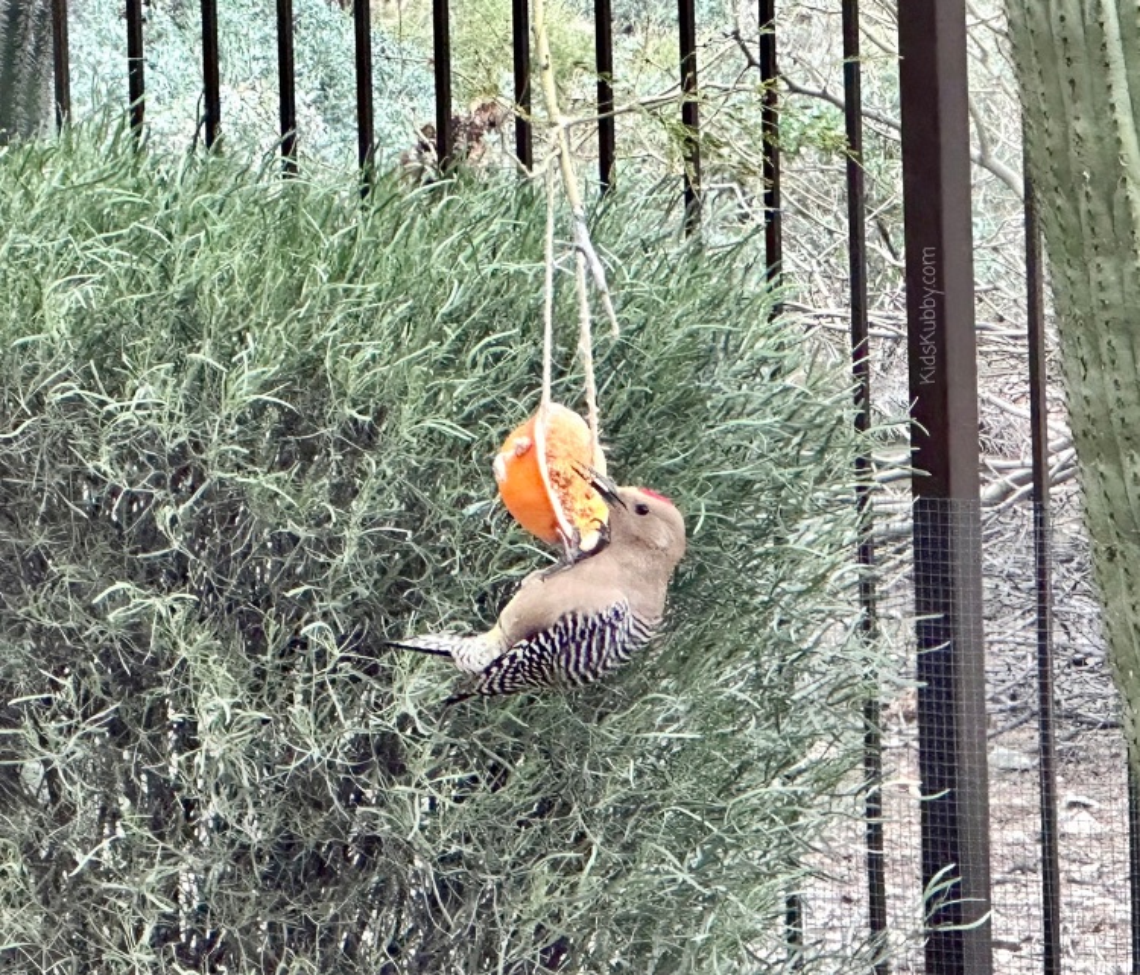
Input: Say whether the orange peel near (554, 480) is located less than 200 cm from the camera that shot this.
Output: yes
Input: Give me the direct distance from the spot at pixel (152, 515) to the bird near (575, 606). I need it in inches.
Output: approx 15.1 in
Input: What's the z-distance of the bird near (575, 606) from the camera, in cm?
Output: About 121.5 cm from the camera.
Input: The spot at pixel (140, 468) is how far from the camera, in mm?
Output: Somewhere near 1469 mm.
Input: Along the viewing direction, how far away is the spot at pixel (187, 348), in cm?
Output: 146.0 cm.
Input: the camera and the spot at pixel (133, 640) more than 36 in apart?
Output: yes
